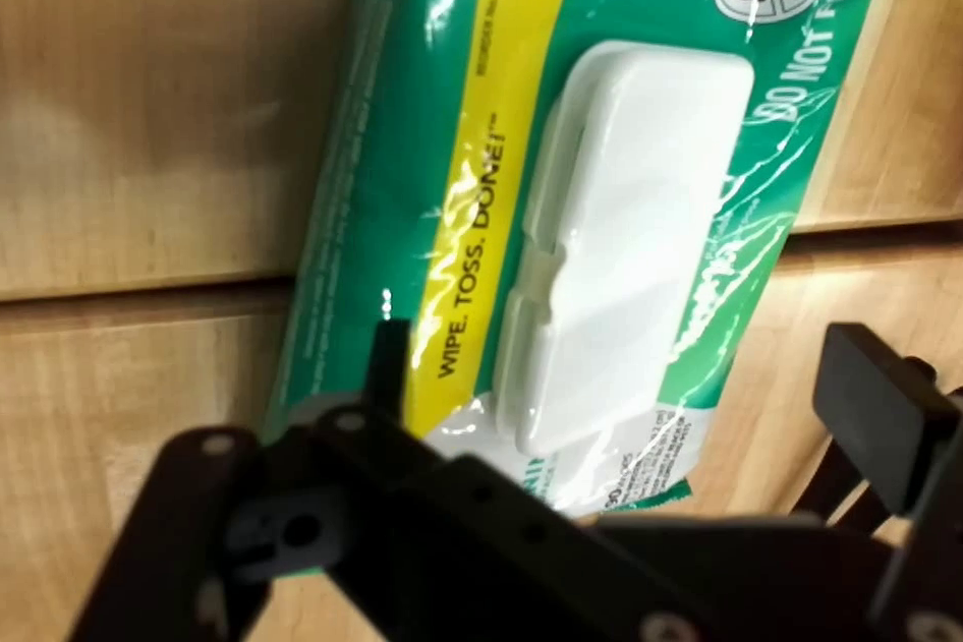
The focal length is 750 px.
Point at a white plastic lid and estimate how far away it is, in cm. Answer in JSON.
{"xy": [643, 124], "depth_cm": 17.5}
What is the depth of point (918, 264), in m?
0.33
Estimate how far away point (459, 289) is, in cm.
17.9
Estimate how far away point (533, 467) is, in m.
0.23
